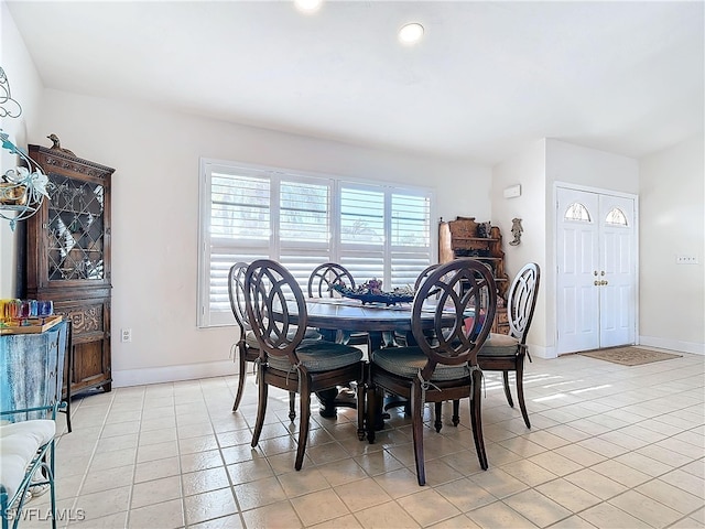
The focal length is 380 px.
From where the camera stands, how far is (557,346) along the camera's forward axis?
183 inches

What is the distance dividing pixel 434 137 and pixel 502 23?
5.44ft

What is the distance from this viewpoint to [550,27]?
2861mm

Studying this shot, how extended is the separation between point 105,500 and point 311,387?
1026 millimetres

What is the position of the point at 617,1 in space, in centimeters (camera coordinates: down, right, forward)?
(-188, 190, 271)

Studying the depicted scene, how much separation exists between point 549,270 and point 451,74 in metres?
2.64

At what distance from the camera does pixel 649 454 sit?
7.12 feet

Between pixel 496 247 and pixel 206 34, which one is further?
pixel 496 247

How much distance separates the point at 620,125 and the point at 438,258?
2.60 m

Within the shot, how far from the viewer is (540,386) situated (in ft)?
11.3

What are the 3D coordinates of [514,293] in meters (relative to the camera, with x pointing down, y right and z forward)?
(0.23, 1.29, 2.99)

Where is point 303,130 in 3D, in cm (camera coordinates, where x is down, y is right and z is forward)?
(-143, -52, 404)

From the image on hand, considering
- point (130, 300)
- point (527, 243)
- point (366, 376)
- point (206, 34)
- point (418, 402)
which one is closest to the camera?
point (418, 402)

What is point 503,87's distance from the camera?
141 inches

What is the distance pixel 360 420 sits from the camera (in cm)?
231

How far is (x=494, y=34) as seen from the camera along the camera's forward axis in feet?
9.48

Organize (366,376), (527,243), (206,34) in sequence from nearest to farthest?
1. (366,376)
2. (206,34)
3. (527,243)

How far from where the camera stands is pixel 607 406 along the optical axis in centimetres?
295

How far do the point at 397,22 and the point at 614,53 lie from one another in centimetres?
199

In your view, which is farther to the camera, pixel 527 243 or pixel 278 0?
pixel 527 243

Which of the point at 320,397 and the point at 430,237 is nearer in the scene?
the point at 320,397

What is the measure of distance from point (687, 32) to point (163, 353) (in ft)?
17.3

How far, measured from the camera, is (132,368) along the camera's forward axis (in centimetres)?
339
